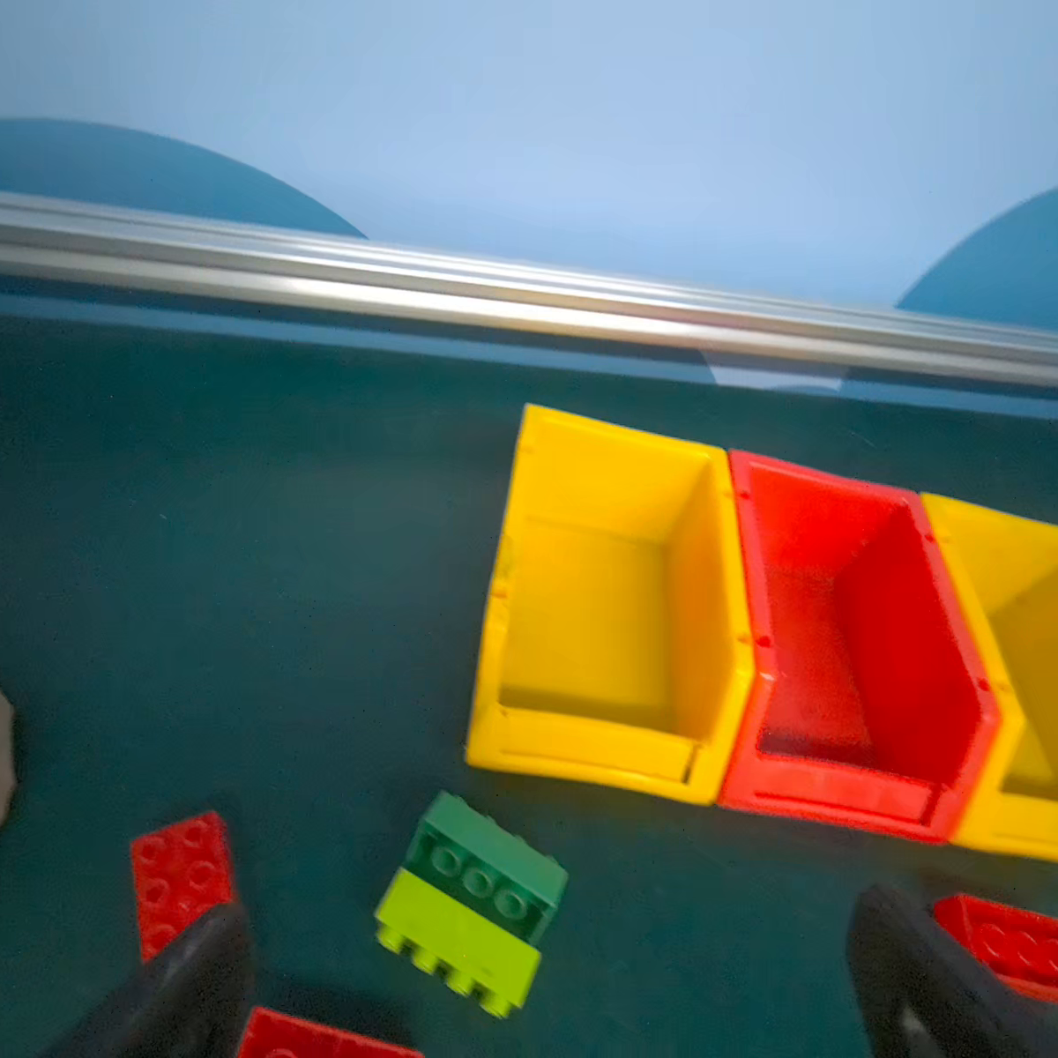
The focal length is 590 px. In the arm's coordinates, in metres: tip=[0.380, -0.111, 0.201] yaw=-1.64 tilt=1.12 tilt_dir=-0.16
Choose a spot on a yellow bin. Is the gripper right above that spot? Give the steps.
Yellow bin: pixel (614, 677)
Where the gripper would land: (454, 982)
Gap right in the image ≈ 0.081 m
Gap up in the image ≈ 0.136 m
Image right, in the arm's axes = (cos(yaw), sin(yaw)) = (cos(-1.64), sin(-1.64)) = (-0.069, -0.998)
Image up, in the arm's axes = (-sin(yaw), cos(yaw)) = (0.998, -0.069)
Move = gap right × image right + gap up × image up = 0.081 × (-0.069, -0.998) + 0.136 × (0.998, -0.069) = (0.130, -0.090) m
Target = tip + move = (0.380, -0.111) + (0.130, -0.090) = (0.510, -0.201) m
Distance to move = √(0.130² + (-0.090)²) = 0.158 m
Lined up (within 0.02 m)? 0.158 ≥ 0.02, so no
